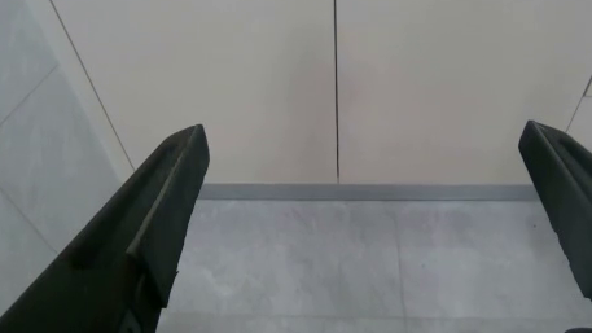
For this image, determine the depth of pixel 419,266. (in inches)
Estimated at 33.8 in.
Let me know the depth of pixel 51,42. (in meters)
Approximately 0.664 m.
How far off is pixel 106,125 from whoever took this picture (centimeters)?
Estimated at 78.7 cm.
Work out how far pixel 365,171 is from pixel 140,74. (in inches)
Roughly 17.6 in.
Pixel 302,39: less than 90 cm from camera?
Yes
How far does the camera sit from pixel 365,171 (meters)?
I'd estimate 0.839 m.
